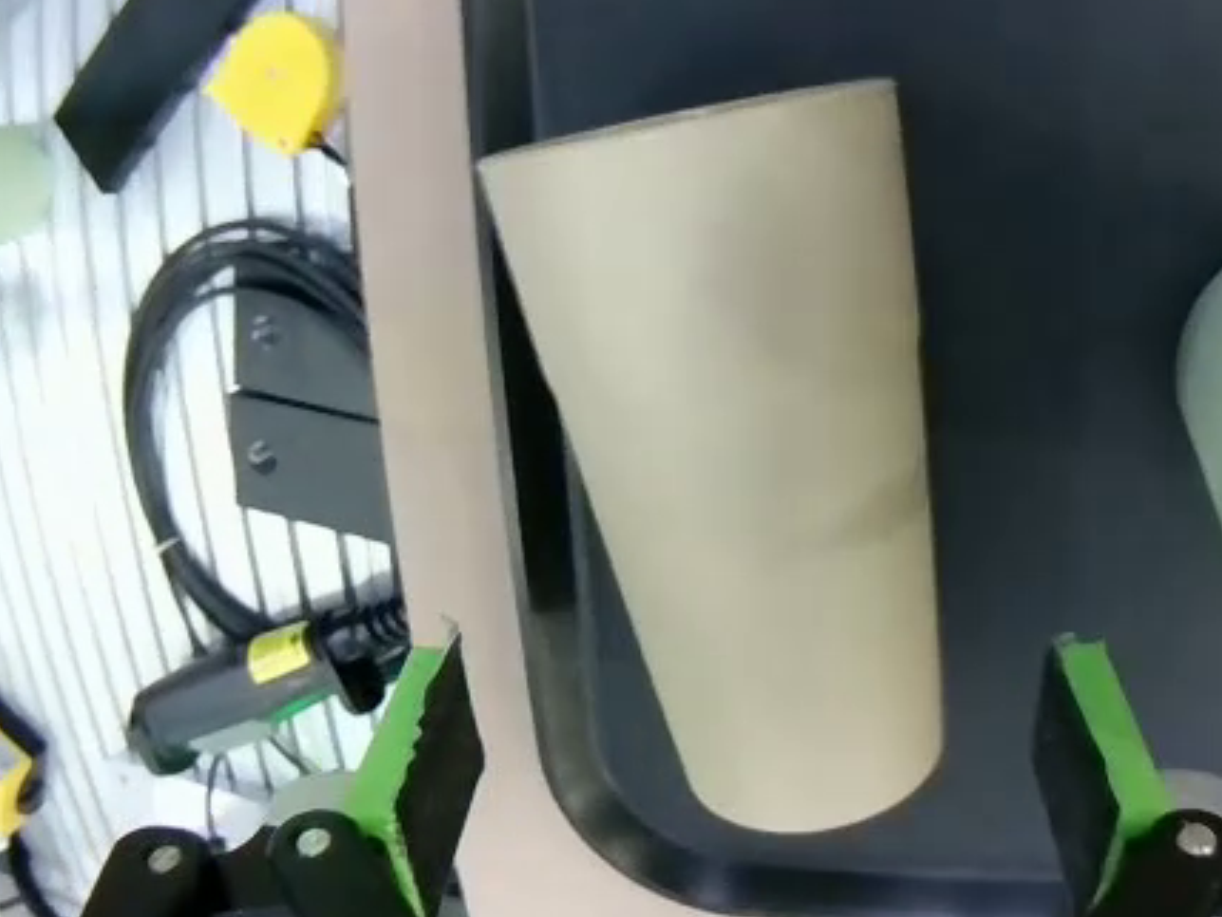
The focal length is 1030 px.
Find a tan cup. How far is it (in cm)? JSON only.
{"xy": [744, 474], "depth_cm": 18.8}
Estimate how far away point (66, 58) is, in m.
0.446
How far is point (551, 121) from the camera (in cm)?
25.6
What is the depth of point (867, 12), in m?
0.235
